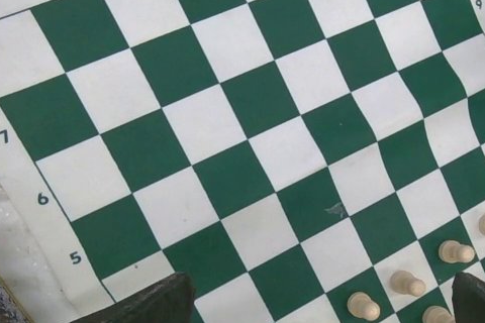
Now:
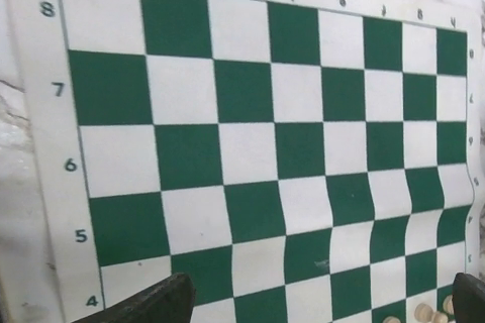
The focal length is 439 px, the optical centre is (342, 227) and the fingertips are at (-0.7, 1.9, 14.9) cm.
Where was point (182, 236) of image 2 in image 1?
[167, 228]
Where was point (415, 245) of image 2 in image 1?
[449, 152]
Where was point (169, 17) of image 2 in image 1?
[71, 27]
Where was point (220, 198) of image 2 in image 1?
[193, 179]
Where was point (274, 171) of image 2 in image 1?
[239, 131]
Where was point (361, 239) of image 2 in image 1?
[372, 167]
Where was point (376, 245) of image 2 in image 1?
[395, 168]
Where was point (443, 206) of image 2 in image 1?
[465, 94]
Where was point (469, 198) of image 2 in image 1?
out of view
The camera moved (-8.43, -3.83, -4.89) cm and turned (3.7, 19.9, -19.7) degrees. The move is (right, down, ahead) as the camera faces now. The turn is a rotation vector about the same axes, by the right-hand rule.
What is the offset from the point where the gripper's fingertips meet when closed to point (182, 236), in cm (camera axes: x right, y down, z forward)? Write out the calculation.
In image 1: (167, 228)
Lens distortion: small
Corrected for the turn = (167, 228) rotated by (-3.7, -19.9, 19.7) degrees = (-36, 156)
Parallax in x = -36 - 182 = -218 px
Pixels from centre = -36 - 342 = -378 px
Depth = (focal length * move right - pixels from centre * move ahead) / parallax = (439 * (-8.43) - (-378) * (-4.89)) / (-218) = (-3700.77 - 1848.42) / (-218) = -5549.19 / (-218) = 25.5 cm
Right of the camera = (x - centre x) * depth / focal length = (182 - 342) * 25.5 / 439 = -9.3 cm
Down from the camera = (y - centre y) * depth / focal length = (236 - 227) * 25.5 / 439 = 0.5 cm
From the fingertips = (right, down, depth) - fingertips = (-9.3, 0.5, 25.5) - (-0.7, 1.9, 14.9) = (-8.6, -1.4, 10.6) cm
Between the fingers? no
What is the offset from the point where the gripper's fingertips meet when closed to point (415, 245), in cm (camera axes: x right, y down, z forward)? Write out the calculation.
In image 1: (449, 152)
Lens distortion: small
Corrected for the turn = (449, 152) rotated by (-3.7, -19.9, 19.7) degrees = (310, 196)
Parallax in x = 310 - 415 = -105 px
Pixels from centre = 310 - 342 = -32 px
Depth = (focal length * move right - pixels from centre * move ahead) / parallax = (439 * (-8.43) - (-32) * (-4.89)) / (-105) = (-3700.77 - 156.48) / (-105) = -3857.25 / (-105) = 36.7 cm
Right of the camera = (x - centre x) * depth / focal length = (415 - 342) * 36.7 / 439 = 6.1 cm
Down from the camera = (y - centre y) * depth / focal length = (245 - 227) * 36.7 / 439 = 1.5 cm
From the fingertips = (right, down, depth) - fingertips = (6.1, 1.5, 36.7) - (-0.7, 1.9, 14.9) = (6.8, -0.4, 21.8) cm
Between the fingers? no
